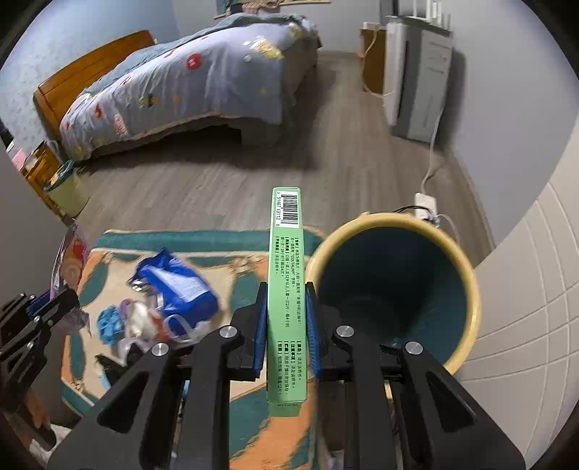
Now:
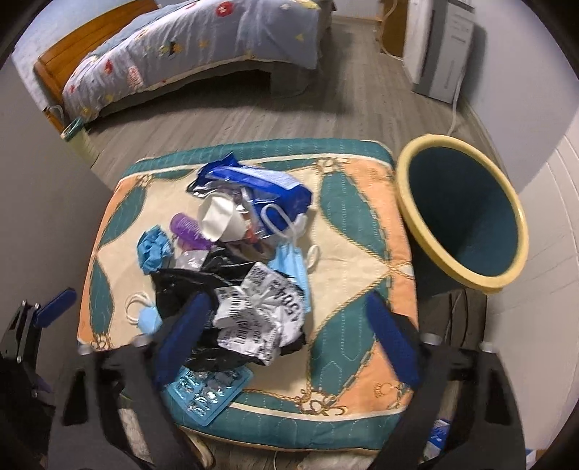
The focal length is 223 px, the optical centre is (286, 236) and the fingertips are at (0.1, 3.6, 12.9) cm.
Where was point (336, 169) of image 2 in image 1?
[248, 268]
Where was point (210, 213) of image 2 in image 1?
[135, 314]
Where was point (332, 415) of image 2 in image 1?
out of view
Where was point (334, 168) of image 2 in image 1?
[247, 268]
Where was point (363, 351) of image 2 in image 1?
[249, 435]
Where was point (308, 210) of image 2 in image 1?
[218, 310]
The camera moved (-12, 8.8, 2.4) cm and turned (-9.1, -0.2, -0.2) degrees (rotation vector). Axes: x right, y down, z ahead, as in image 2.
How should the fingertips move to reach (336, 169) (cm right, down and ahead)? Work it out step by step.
In image 1: (248, 268)
Lens distortion: small
Without the rotation = (248, 268) rotated by (9.1, 0.2, 0.2) degrees = (249, 232)
Disparity in x = 249 - 336 = -87 px
Pixels from centre = 249 - 286 = -37 px
Depth = (focal length * move right - pixels from centre * move ahead) / disparity = (223 * (-12) - (-37) * 2.4) / (-87) = (-2676 - (-88.8)) / (-87) = -2587.2 / (-87) = 29.7 cm
Right of the camera ~ 6.9 cm
Down from the camera ~ -9.5 cm
From the fingertips = (right, down, depth) - fingertips = (6.9, -9.5, 29.7) - (0.1, 3.6, 12.9) = (6.8, -13.1, 16.8) cm
Would the fingertips close on that exact spot? no
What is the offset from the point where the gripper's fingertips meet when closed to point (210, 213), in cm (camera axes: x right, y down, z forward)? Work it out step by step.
In image 1: (135, 314)
Lens distortion: too large to triangulate
Depth by eye ~ 22.1 cm
Right of the camera ~ -7.9 cm
Down from the camera ~ -2.4 cm
From the fingertips = (right, down, depth) - fingertips = (-7.9, -2.4, 22.1) - (0.1, 3.6, 12.9) = (-8.0, -6.0, 9.2) cm
Would the fingertips close on that exact spot? no
